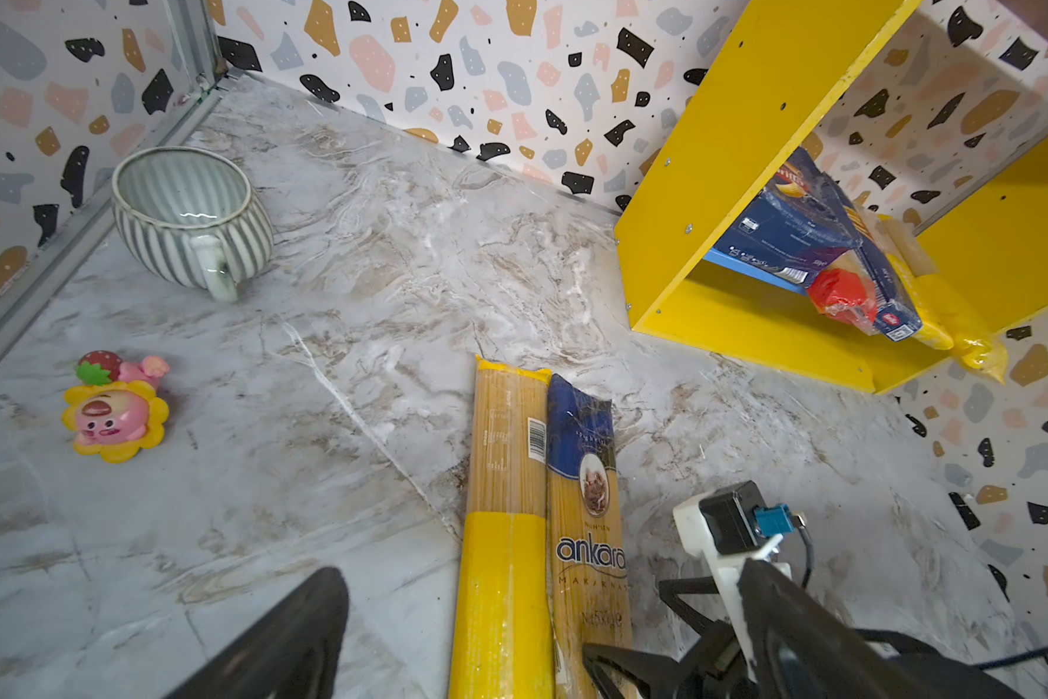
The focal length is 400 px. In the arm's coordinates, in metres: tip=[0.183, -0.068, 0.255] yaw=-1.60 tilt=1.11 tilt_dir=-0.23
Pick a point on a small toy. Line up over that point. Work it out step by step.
Small toy: at (115, 412)
Where the gripper would land: (411, 641)
Gap right in the image ≈ -0.214 m
Gap up in the image ≈ 0.118 m
Image right, in the arm's axes = (cos(yaw), sin(yaw)) = (cos(-1.60), sin(-1.60)) = (-0.029, -1.000)
Image up, in the arm's axes = (-sin(yaw), cos(yaw)) = (1.000, -0.029)
Move = gap right * image right + gap up * image up = -0.214 * (-0.029, -1.000) + 0.118 * (1.000, -0.029) = (0.124, 0.211) m
Goal = tip + move = (0.183, -0.068) + (0.124, 0.211) = (0.307, 0.143) m
Distance to move = sqrt(0.124^2 + 0.211^2) = 0.245 m
Lined up already (within 0.02 m)? 0.245 >= 0.02, so no
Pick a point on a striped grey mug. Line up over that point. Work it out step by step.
Striped grey mug: at (190, 236)
Where the gripper would land: (411, 641)
Gap right in the image ≈ -0.212 m
Gap up in the image ≈ 0.239 m
Image right, in the arm's axes = (cos(yaw), sin(yaw)) = (cos(-1.60), sin(-1.60)) = (-0.029, -1.000)
Image up, in the arm's axes = (-sin(yaw), cos(yaw)) = (1.000, -0.029)
Move = gap right * image right + gap up * image up = -0.212 * (-0.029, -1.000) + 0.239 * (1.000, -0.029) = (0.245, 0.205) m
Goal = tip + move = (0.183, -0.068) + (0.245, 0.205) = (0.428, 0.137) m
Distance to move = sqrt(0.245^2 + 0.205^2) = 0.319 m
Lined up already (within 0.02 m)? 0.319 >= 0.02, so no
